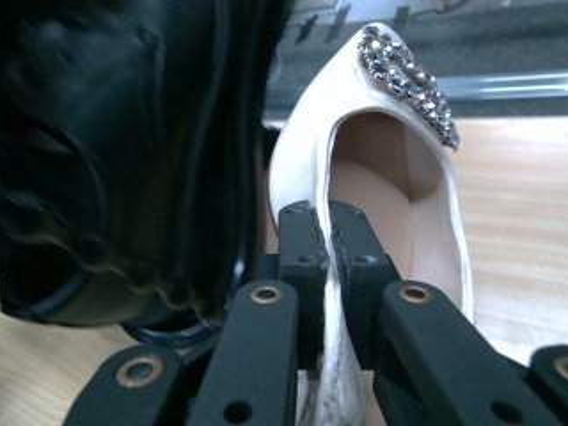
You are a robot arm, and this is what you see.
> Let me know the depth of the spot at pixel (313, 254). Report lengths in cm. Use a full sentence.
The spot at pixel (313, 254) appears at a camera distance of 8.3 cm.
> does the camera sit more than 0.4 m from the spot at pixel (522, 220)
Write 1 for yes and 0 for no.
0
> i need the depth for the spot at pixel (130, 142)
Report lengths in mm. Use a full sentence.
Relative to the camera, the spot at pixel (130, 142) sits at a depth of 186 mm.
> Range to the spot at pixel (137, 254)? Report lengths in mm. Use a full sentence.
The camera sees the spot at pixel (137, 254) at a depth of 189 mm.
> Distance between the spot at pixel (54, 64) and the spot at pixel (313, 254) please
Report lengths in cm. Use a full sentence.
Taking depth into account, the spot at pixel (54, 64) and the spot at pixel (313, 254) are 15.8 cm apart.
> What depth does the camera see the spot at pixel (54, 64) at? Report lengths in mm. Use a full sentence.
The camera sees the spot at pixel (54, 64) at a depth of 170 mm.
